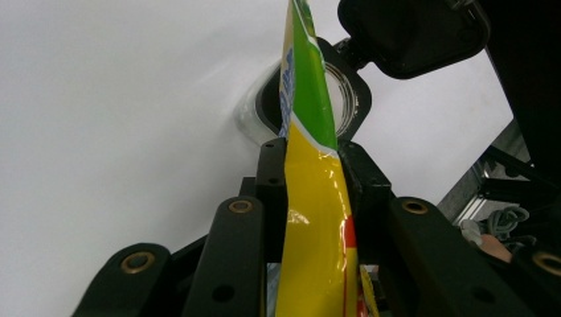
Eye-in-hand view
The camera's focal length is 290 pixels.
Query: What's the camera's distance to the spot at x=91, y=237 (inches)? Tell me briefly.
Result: About 8.7 inches.
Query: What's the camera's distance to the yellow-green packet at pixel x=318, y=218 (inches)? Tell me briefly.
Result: About 3.0 inches.
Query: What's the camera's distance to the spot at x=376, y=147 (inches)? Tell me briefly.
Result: About 12.6 inches.
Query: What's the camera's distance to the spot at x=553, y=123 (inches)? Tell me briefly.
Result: About 42.6 inches.
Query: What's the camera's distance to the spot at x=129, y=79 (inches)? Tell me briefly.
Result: About 9.0 inches.
